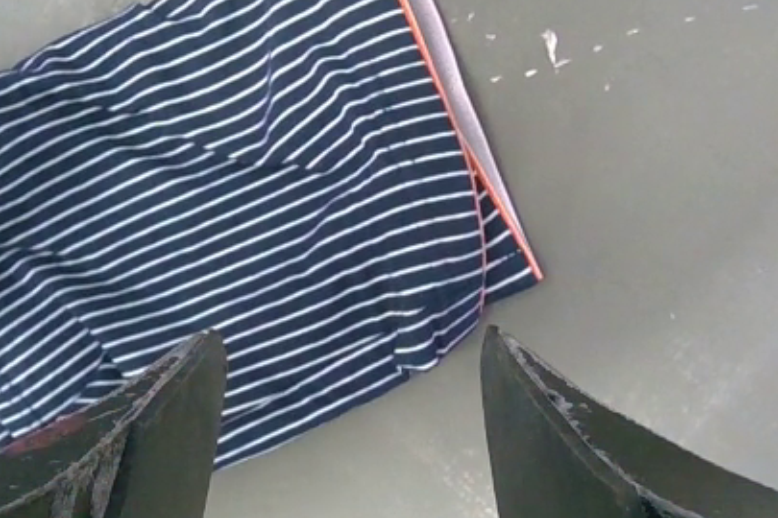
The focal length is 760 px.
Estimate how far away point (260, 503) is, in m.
0.29
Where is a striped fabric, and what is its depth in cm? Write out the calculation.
Location: (248, 158)
Edges: (104, 22), (314, 425)
Size in the image = sqrt((314 - 104)**2 + (425 - 22)**2) = 454 px
Real size ~ 16.5 cm
Depth = focal length * real size / size in the image = 760 * 16.5 / 454 = 27.6 cm
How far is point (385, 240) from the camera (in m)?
0.25
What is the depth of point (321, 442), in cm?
27.8
